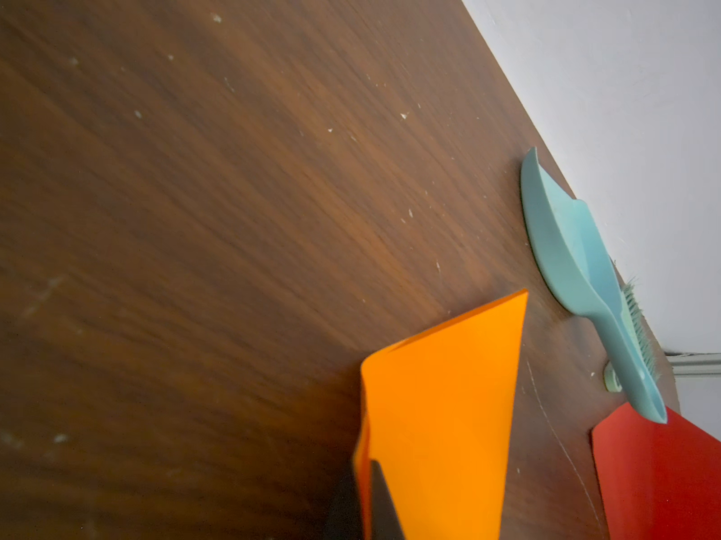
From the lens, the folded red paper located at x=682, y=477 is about 26.1 centimetres away.
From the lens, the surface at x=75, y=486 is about 5.7 centimetres away.
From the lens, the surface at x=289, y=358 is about 9.2 centimetres away.
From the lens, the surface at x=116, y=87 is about 8.3 centimetres away.
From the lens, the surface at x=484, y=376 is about 14.7 centimetres away.
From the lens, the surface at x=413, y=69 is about 19.1 centimetres away.
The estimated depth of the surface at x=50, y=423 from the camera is 5.8 centimetres.
